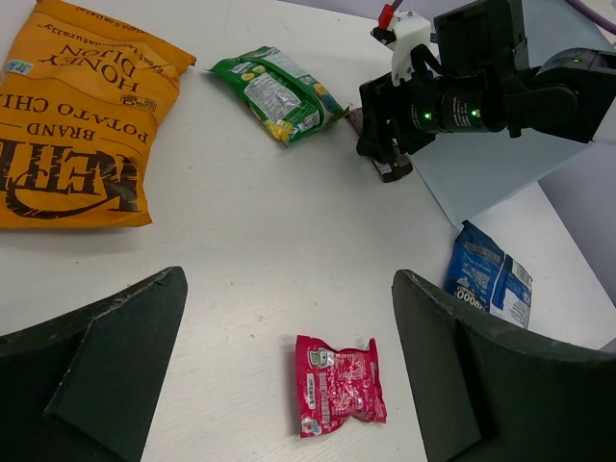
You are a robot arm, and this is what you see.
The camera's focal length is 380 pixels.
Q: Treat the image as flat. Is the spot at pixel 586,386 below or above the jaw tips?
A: The spot at pixel 586,386 appears below the jaw tips in the image.
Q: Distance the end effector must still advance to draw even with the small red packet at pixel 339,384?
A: About 0.037 metres along the axis.
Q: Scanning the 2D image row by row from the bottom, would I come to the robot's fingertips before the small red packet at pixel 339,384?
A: No.
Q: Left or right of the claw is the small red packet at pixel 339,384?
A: Hmm, right.
